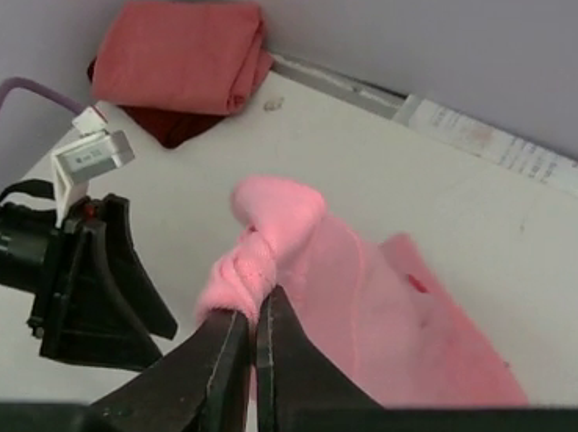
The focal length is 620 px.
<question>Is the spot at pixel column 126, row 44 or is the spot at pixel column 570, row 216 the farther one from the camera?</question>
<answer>The spot at pixel column 126, row 44.</answer>
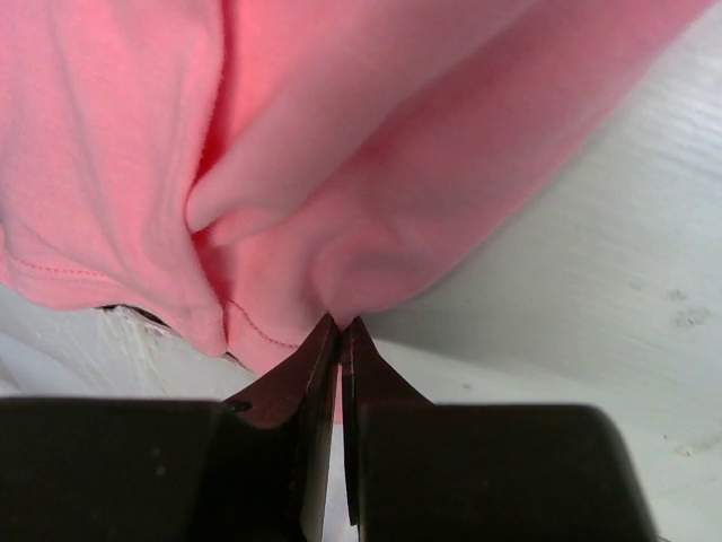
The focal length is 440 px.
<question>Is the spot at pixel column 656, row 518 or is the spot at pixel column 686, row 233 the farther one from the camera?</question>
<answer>The spot at pixel column 656, row 518.</answer>
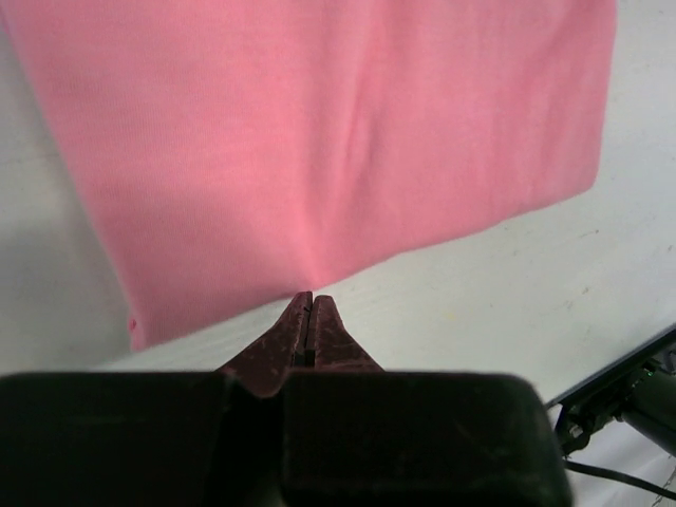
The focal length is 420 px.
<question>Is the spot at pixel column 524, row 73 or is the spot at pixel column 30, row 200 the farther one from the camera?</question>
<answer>The spot at pixel column 524, row 73.</answer>
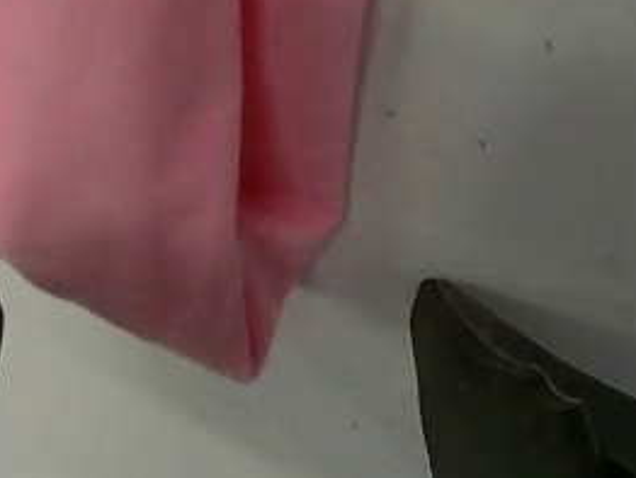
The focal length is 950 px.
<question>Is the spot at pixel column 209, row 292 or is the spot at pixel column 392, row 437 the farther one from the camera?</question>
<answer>The spot at pixel column 392, row 437.</answer>
